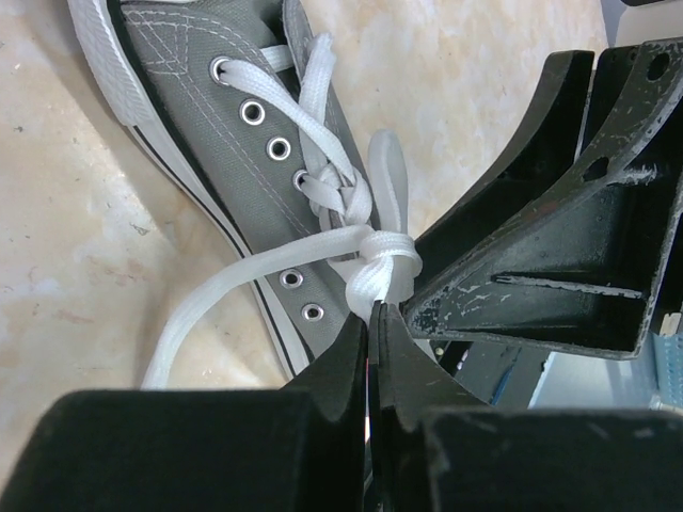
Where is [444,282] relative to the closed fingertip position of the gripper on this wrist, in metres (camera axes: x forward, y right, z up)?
(0.003, 0.023, 0.011)

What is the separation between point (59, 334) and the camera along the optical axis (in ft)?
0.550

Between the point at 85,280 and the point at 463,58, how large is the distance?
11.34 inches

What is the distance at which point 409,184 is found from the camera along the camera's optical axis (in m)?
0.296

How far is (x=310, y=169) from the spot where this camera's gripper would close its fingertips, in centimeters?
6.4

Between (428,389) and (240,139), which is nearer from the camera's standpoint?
(428,389)

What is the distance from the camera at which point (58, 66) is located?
164mm

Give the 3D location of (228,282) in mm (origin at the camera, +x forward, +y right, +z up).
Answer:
(179, -42, -10)

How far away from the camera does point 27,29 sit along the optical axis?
0.519 ft

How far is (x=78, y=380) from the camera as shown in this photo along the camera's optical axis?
0.172 m

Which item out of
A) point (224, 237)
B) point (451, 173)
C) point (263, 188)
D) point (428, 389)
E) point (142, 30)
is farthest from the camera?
point (451, 173)

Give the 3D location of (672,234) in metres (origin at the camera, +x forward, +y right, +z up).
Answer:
(0.134, 0.102, 0.007)

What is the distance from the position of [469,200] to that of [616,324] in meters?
0.069

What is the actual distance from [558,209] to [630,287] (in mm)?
39

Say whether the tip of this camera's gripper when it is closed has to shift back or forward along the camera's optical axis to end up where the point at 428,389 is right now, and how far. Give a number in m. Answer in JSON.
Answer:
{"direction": "back", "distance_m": 0.067}

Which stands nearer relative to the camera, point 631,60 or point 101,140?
point 631,60

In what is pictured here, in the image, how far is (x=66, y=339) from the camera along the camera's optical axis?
0.554 ft

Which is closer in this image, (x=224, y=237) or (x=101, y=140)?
(x=101, y=140)

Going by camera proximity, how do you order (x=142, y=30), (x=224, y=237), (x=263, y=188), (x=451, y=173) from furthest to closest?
(x=451, y=173) → (x=224, y=237) → (x=263, y=188) → (x=142, y=30)

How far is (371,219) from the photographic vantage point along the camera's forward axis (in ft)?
0.579

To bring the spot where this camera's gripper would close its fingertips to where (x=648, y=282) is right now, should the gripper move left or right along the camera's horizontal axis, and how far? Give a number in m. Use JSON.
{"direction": "right", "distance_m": 0.088}

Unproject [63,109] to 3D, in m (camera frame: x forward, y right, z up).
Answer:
(0.166, -0.096, 0.051)

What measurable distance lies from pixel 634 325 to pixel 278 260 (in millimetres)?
126

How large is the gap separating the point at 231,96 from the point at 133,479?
0.150 m

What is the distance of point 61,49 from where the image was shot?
0.541ft

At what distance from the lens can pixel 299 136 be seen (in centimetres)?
17.6

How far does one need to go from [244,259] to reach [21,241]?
7.2 centimetres
